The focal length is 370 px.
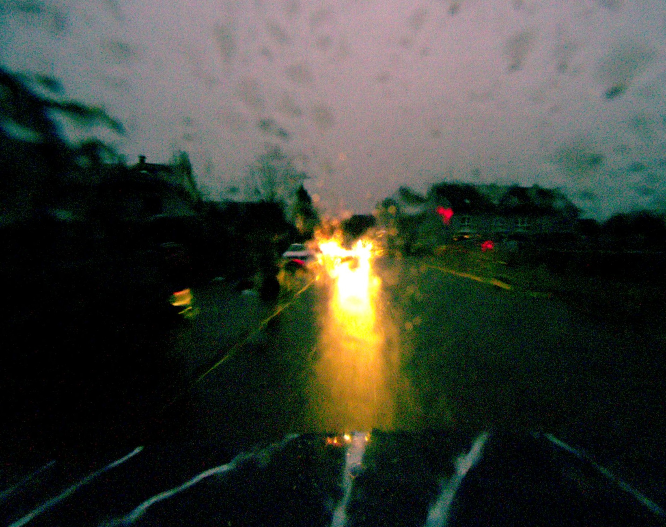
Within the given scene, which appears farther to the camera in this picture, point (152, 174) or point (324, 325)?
point (152, 174)

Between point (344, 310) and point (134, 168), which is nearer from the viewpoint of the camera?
point (344, 310)

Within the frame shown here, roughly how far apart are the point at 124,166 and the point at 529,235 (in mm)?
50698

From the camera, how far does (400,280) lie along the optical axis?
16.2 m

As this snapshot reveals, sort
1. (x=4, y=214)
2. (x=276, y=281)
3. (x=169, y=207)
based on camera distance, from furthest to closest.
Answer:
(x=169, y=207)
(x=4, y=214)
(x=276, y=281)

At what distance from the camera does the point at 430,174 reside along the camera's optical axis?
66.5 ft

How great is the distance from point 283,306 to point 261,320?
1946mm

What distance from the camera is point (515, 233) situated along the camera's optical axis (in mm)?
54082

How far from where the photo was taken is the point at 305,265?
2133cm

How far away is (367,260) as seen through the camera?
30784 millimetres

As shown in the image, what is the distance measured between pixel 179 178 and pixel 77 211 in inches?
677

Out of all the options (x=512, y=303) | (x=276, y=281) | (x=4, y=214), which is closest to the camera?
(x=512, y=303)

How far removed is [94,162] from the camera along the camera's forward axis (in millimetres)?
22903

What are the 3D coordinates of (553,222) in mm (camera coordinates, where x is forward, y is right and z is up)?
(56566, 35613, 6578)

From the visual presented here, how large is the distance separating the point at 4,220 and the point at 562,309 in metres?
23.2

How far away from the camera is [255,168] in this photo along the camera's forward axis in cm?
1336

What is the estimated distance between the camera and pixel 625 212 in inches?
2526

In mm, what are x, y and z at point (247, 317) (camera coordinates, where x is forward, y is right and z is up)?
(8771, -1941, -1237)

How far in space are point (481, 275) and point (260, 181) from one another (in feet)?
31.0

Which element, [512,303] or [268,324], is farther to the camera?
[512,303]

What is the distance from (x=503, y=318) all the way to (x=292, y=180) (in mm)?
8491

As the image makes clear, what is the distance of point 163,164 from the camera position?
4062 centimetres

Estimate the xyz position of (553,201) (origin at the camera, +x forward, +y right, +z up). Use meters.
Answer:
(58.50, 36.88, 10.32)
